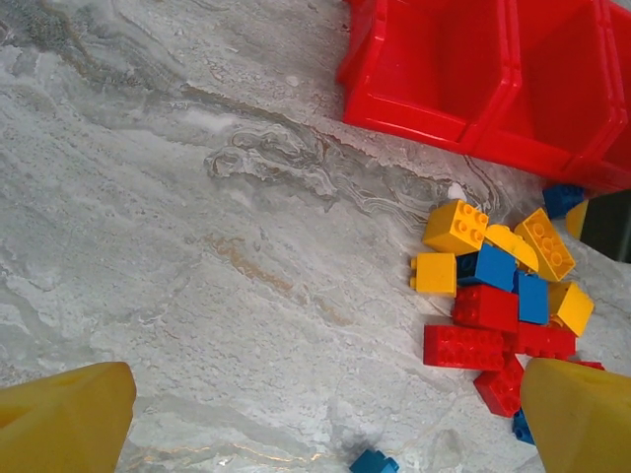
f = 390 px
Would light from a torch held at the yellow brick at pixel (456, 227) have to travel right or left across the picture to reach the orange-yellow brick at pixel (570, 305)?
right
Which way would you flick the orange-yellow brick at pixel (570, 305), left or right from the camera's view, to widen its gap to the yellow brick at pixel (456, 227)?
right
